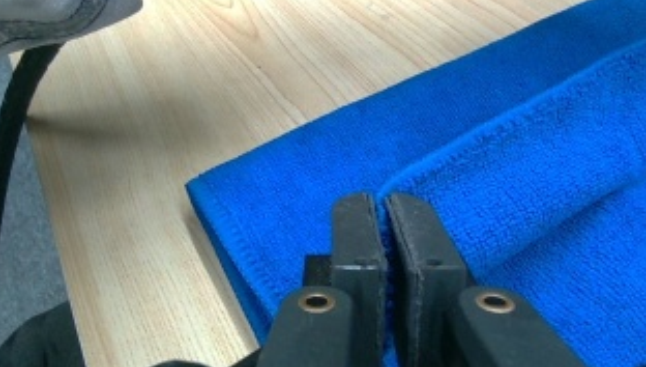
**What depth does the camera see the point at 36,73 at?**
roughly 22.1 cm

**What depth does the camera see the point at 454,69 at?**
roughly 21.2 cm

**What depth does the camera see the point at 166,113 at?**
roughly 23.0 cm

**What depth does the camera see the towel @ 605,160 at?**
roughly 15.4 cm

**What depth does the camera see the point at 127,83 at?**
roughly 24.8 cm

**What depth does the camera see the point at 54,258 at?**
roughly 93.6 cm

